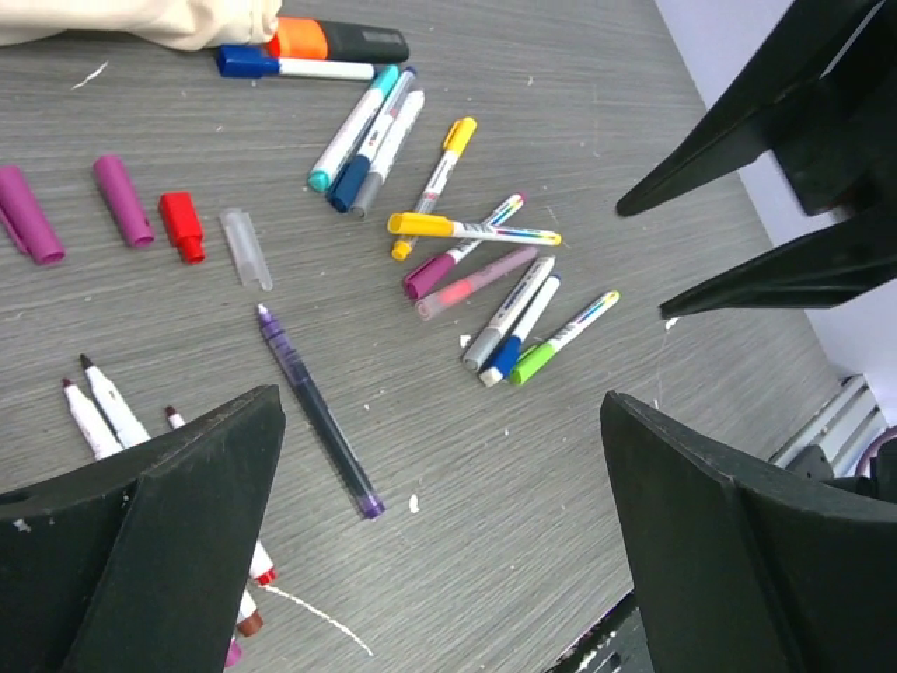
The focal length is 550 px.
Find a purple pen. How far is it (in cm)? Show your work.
Pixel: (303, 386)
Edge pixels: (257, 306), (376, 515)
Span in pixels = sqrt((376 - 257)^2 + (515 - 306)^2) = 241 px
Real span: about 11.9 cm
Depth = focal length * real span / span in pixels = 550 * 11.9 / 241 = 27.2 cm
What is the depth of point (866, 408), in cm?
65.6
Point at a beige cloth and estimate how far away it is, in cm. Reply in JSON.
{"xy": [178, 24], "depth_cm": 28.0}
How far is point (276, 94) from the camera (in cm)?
32.6
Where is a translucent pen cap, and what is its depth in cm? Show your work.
Pixel: (247, 255)
Edge pixels: (231, 209), (256, 280)
Span in pixels = sqrt((256 - 231)^2 + (280 - 209)^2) = 75 px
Real span: about 3.9 cm
Depth = focal length * real span / span in pixels = 550 * 3.9 / 75 = 28.6 cm
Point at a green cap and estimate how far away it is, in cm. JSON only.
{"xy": [537, 356], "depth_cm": 36.2}
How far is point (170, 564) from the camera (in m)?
0.089
